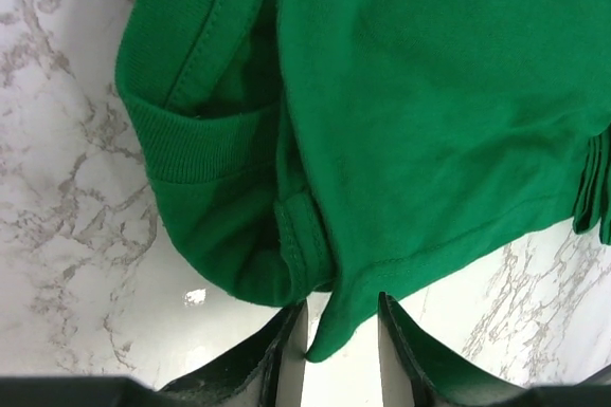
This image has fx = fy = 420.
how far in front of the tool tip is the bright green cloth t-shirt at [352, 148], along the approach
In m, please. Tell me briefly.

Approximately 0.033 meters.

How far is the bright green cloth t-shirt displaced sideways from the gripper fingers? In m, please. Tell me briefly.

About 0.004 meters right.

